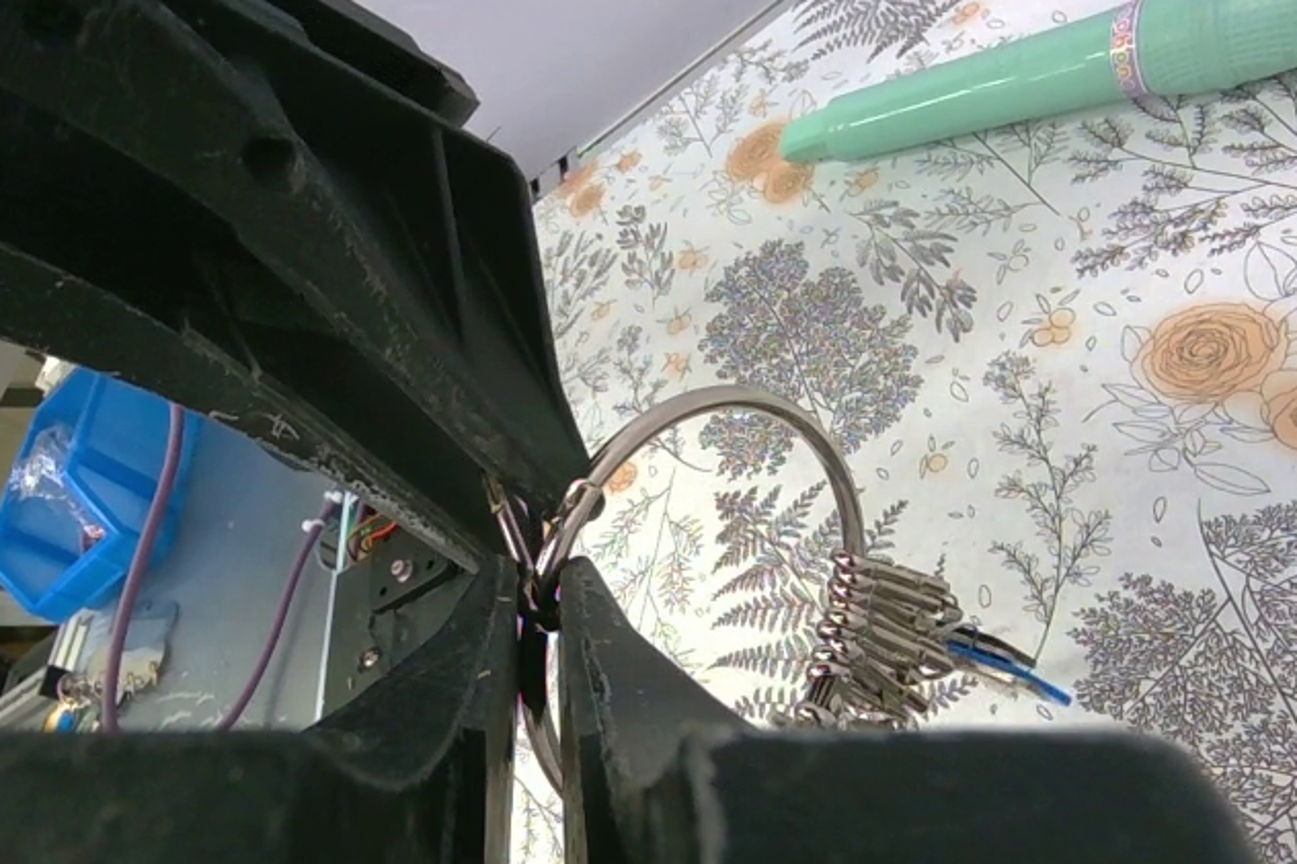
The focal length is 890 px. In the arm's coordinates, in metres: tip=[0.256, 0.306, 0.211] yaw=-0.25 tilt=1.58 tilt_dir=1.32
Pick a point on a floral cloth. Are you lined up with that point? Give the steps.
Floral cloth: at (1070, 306)
Spot straight below the gripper: (971, 853)
Gap right in the image: about 0.094 m
Gap up in the image: about 0.181 m
Image right, in the arm's axes = (cos(yaw), sin(yaw)) = (cos(-0.25), sin(-0.25)) = (0.969, -0.247)
Image up, in the arm's axes = (-sin(yaw), cos(yaw)) = (0.247, 0.969)
Move = gap right * image right + gap up * image up = 0.094 * (0.969, -0.247) + 0.181 * (0.247, 0.969) = (0.136, 0.152) m
New position = tip + move = (0.256, 0.306) + (0.136, 0.152) = (0.392, 0.458) m
Length of the move = sqrt(0.136^2 + 0.152^2) = 0.204 m
Lined up (within 0.02 m)? 0.204 >= 0.02, so no
